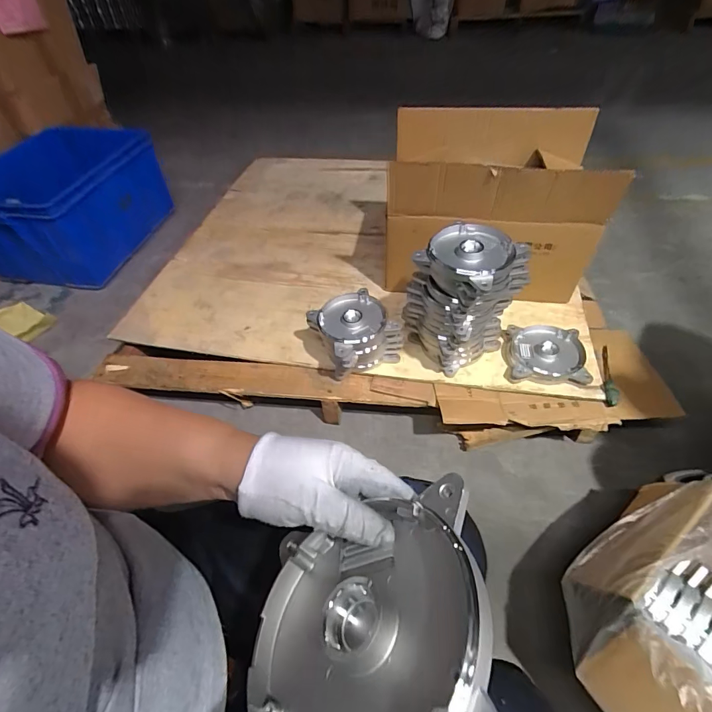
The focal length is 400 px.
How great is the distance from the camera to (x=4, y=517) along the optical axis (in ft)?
0.593

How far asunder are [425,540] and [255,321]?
0.783 meters

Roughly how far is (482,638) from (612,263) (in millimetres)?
1145

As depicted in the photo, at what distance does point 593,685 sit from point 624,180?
28.96 inches

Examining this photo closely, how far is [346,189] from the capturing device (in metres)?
1.287

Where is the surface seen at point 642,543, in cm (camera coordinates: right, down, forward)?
(37.9, 24.9, 53.6)

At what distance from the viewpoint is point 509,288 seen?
0.696 metres

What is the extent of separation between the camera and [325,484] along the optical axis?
0.846 feet

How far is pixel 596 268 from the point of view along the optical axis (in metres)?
1.050

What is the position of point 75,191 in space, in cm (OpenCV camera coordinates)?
(-74.4, -43.5, 107.2)

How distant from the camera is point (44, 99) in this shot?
1314 millimetres

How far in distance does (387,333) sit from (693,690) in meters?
0.600

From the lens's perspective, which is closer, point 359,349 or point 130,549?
point 130,549

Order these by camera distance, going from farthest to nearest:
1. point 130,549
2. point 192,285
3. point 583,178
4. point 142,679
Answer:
point 192,285 → point 583,178 → point 130,549 → point 142,679

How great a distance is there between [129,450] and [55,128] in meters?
1.560

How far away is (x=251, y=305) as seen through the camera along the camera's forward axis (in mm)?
993

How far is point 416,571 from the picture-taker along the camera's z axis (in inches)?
9.38

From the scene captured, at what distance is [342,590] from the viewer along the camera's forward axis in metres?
0.228

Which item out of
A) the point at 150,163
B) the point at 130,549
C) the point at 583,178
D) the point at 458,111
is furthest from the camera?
the point at 150,163

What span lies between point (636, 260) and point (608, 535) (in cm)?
84.3

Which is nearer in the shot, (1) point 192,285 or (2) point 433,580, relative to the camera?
(2) point 433,580

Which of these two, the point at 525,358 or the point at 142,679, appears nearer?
the point at 142,679

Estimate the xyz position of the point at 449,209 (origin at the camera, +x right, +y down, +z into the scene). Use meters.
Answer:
(0.189, -0.295, 0.817)
